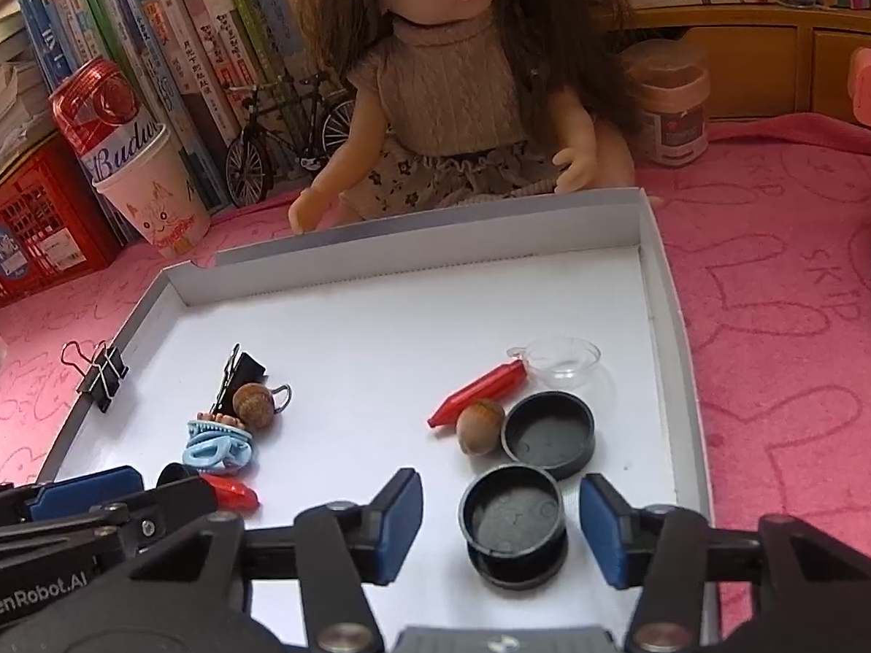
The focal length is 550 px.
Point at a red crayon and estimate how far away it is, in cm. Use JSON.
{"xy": [510, 376], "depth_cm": 21.6}
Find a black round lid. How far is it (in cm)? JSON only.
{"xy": [547, 432], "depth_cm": 20.0}
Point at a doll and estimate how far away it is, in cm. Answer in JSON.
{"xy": [453, 0], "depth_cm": 23.1}
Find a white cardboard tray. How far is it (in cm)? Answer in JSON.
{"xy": [385, 317], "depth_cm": 27.0}
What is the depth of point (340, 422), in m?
0.229
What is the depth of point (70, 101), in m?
0.272
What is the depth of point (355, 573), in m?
0.072
